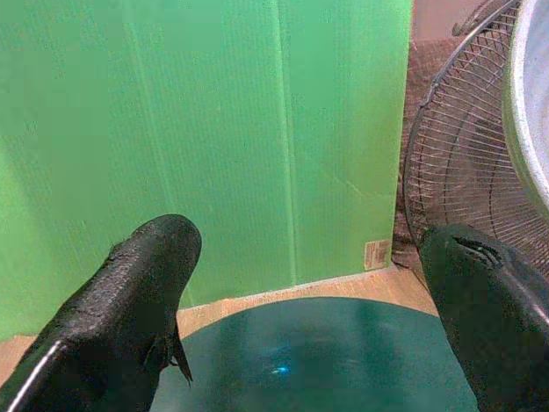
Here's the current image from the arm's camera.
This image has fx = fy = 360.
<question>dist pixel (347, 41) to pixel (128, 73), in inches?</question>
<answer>About 5.9 in apart.</answer>
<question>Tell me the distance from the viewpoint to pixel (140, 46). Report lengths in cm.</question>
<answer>It's 22.8 cm away.</answer>
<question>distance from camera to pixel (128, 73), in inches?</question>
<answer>About 9.2 in from the camera.</answer>
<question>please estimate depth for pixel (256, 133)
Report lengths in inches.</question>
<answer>The depth is 10.5 in.</answer>
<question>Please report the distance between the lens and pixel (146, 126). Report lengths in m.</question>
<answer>Looks like 0.249 m.</answer>
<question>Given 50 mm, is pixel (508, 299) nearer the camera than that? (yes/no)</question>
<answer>No.</answer>
